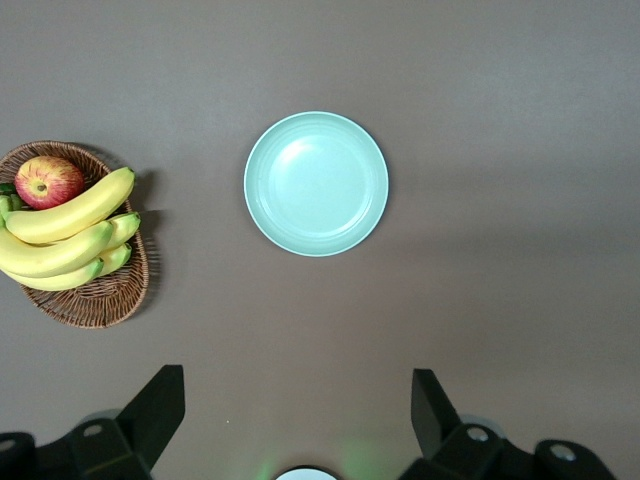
How far must the end effector travel sideways and vertically to aim directly at the plate at <316, 177> (cm)? Use signs: + is left and up.
Answer:
0.0, 12.2
camera to the plate at <316, 177> distance pls
Answer in cm.
Answer:
55.0
